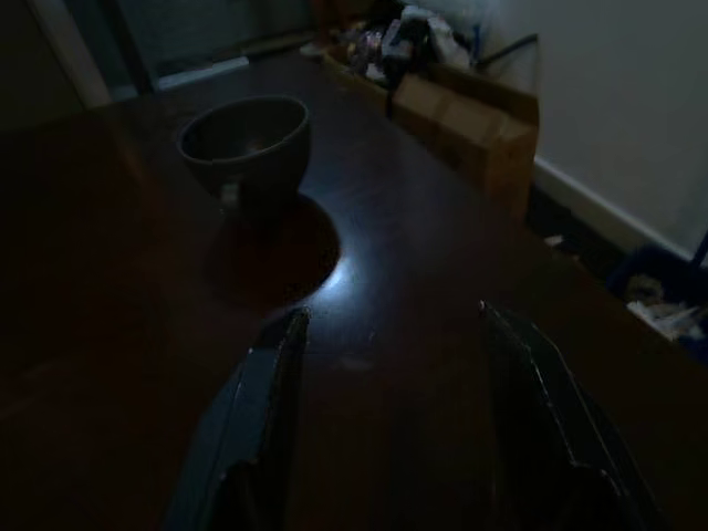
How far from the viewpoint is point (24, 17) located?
82.5 cm

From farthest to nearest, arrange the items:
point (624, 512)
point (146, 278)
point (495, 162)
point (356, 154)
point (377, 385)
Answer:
1. point (495, 162)
2. point (356, 154)
3. point (146, 278)
4. point (377, 385)
5. point (624, 512)

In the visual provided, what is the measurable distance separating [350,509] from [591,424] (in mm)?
148

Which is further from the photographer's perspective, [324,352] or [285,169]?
[285,169]

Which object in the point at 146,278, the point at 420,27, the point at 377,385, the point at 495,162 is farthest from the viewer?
the point at 420,27

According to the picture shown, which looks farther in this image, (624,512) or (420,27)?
(420,27)

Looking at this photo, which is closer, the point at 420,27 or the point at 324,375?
the point at 324,375

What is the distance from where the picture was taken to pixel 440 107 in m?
1.123

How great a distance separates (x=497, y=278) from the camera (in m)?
0.276

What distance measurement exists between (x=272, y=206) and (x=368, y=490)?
0.213 m

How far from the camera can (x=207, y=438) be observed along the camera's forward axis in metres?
0.070

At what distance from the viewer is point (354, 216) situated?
0.341 metres

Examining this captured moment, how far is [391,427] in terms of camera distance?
0.214m

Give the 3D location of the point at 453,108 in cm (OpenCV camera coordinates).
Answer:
(23.4, -38.0, 109.9)

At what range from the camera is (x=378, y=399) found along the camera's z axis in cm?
22.6

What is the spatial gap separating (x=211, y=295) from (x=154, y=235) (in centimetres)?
9.9

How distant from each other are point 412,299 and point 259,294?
0.325ft

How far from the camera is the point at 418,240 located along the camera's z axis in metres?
0.311

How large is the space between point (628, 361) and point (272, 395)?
21.0cm

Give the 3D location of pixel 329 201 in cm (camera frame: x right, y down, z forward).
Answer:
(-2.2, -5.0, 35.9)

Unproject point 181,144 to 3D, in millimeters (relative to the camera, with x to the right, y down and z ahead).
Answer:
(-126, -86, 323)

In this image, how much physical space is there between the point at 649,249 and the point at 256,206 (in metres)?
1.008

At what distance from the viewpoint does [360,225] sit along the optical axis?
1.089ft
